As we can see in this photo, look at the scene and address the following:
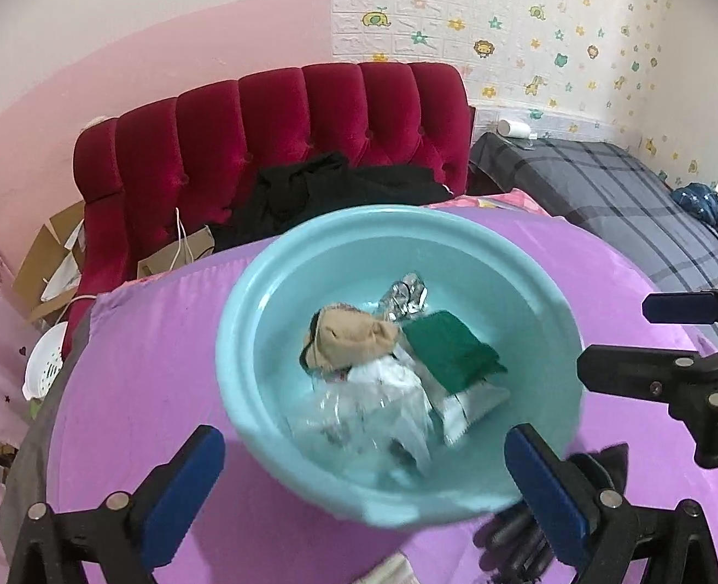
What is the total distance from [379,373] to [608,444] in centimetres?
24.6

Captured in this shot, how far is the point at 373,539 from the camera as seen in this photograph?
0.202 meters

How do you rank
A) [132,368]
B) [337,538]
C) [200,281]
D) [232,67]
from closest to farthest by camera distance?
[337,538] → [132,368] → [200,281] → [232,67]

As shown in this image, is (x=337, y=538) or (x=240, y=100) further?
(x=240, y=100)

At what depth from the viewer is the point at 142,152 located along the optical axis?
2.394 ft

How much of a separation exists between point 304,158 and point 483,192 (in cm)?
73.7

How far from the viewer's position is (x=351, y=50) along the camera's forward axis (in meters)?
0.869

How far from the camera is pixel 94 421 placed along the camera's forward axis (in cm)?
24.2

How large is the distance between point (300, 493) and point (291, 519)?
0.095 metres

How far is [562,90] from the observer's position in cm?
115.6

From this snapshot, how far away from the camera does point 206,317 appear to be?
336 mm

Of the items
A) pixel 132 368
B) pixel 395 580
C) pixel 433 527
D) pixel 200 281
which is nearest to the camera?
pixel 433 527

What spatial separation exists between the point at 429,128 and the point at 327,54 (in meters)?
0.404

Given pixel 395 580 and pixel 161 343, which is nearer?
pixel 395 580

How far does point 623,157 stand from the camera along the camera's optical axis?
1297 millimetres

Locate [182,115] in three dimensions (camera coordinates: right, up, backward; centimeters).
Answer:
(-47.8, 50.0, -74.1)

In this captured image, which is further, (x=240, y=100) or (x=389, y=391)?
(x=240, y=100)

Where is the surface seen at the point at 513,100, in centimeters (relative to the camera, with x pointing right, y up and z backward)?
(64.2, 82.9, -115.2)

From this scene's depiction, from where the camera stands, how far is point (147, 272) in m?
0.805

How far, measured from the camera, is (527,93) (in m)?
1.141

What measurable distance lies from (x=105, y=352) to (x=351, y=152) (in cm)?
83.9

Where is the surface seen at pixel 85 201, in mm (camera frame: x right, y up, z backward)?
(-793, 293, -717)

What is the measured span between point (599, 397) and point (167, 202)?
1011mm
